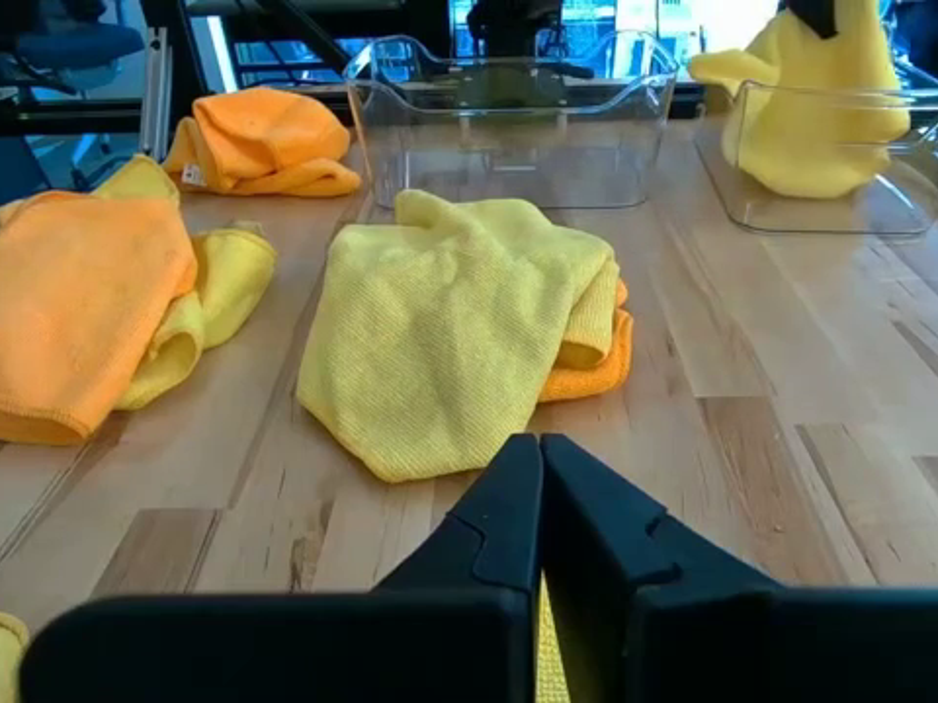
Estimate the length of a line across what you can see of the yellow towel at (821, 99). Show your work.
Actual span ~ 13.5 cm
Endpoints: (724, 140), (892, 70)
Apparent span = sqrt((892 - 724)**2 + (140 - 70)**2) = 182 px
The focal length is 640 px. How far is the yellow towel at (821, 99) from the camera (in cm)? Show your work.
Distance from the camera = focal length * actual span / apparent span = 640 * 13.5 / 182 = 47.5 cm
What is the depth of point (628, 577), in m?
0.061
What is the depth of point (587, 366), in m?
0.326
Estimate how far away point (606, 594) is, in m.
0.066
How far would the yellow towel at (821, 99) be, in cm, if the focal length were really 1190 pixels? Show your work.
Distance from the camera = focal length * actual span / apparent span = 1190 * 13.5 / 182 = 88.3 cm
